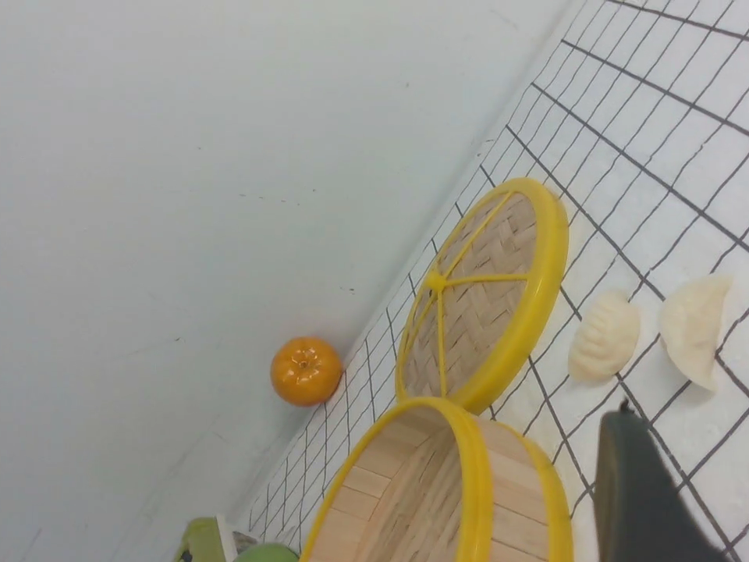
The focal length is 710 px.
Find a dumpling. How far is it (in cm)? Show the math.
Position in the image: (605, 340)
Edges: (581, 381), (628, 302)
Size in pixels = √((628 - 581)² + (381 - 302)²) = 92 px
True size ≈ 5.2 cm
Distance = focal length × true size / size in pixels = 710 × 5.2 / 92 = 40.1 cm
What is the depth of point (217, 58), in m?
0.677
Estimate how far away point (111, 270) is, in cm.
76.7
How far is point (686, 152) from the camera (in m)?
0.430
